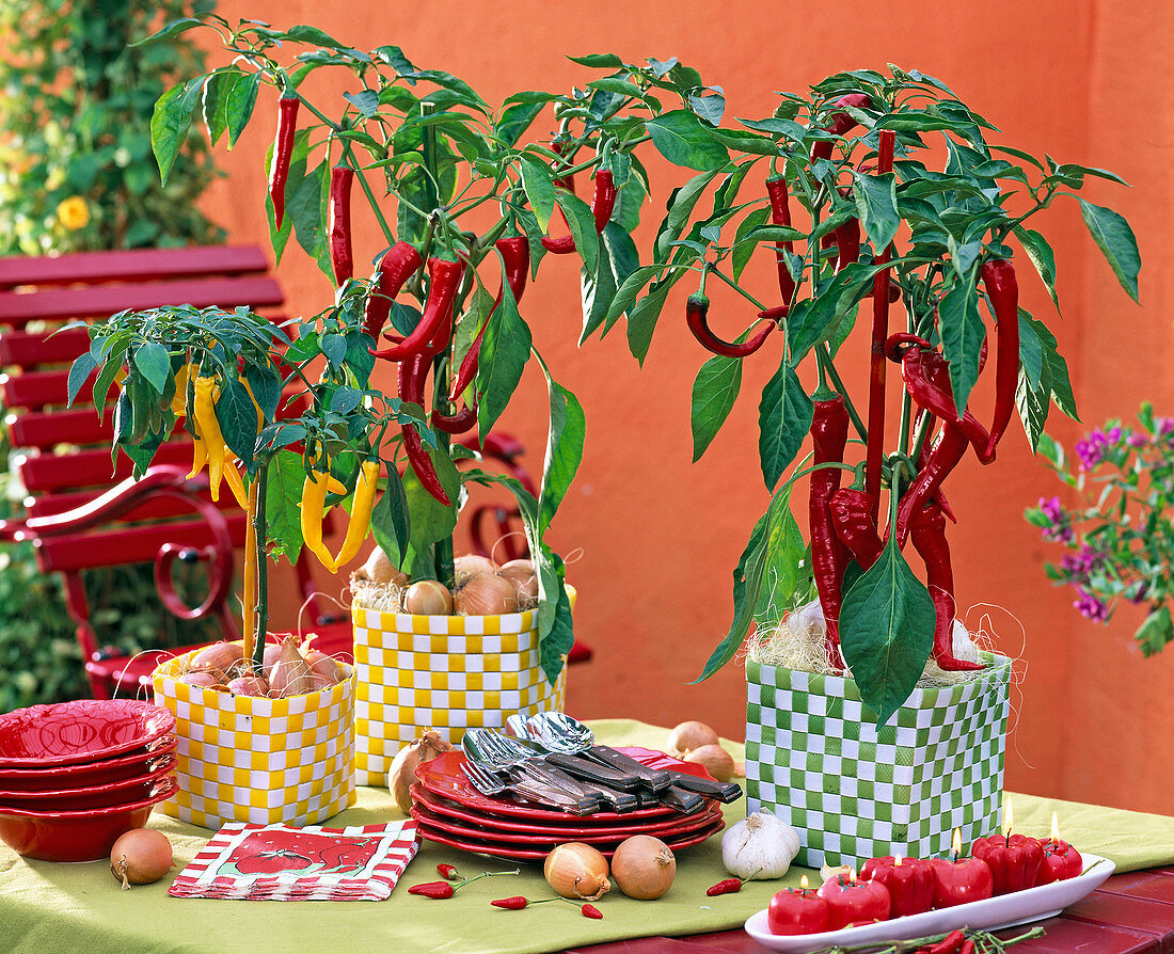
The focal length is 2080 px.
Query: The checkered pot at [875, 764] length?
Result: 0.6 feet
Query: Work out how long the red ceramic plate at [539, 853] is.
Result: 0.7 feet
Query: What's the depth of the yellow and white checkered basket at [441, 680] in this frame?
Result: 5.1 feet
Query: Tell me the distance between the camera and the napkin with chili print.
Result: 4.5 feet
